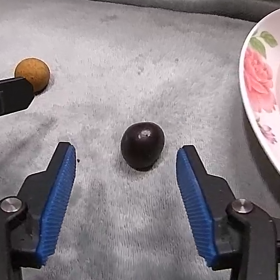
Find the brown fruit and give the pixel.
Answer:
[32,74]

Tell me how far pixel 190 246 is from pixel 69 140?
0.307 feet

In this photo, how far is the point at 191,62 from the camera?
0.19m

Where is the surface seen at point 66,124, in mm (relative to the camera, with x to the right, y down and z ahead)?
(-47, -9, 176)

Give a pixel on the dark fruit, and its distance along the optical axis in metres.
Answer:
[142, 145], 0.144 metres

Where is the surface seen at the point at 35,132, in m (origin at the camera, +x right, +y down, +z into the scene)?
(-0.067, -0.003, 0.175)

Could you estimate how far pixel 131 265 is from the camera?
0.418ft

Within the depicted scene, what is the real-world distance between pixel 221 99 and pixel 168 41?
0.218 feet

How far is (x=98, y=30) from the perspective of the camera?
221 mm

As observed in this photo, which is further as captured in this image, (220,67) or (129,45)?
(129,45)

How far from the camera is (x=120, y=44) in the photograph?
0.683 ft

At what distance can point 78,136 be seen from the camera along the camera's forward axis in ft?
0.56

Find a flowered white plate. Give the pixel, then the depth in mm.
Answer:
(259, 74), 147 mm

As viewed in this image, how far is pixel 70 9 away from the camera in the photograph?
24.4 centimetres

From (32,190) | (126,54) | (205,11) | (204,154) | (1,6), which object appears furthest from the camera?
(1,6)

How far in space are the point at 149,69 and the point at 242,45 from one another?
7.3 cm

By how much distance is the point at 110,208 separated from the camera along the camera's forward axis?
0.474 feet

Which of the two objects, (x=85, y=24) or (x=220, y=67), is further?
(x=85, y=24)

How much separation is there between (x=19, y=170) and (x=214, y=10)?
0.20m

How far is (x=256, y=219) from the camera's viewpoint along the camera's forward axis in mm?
77
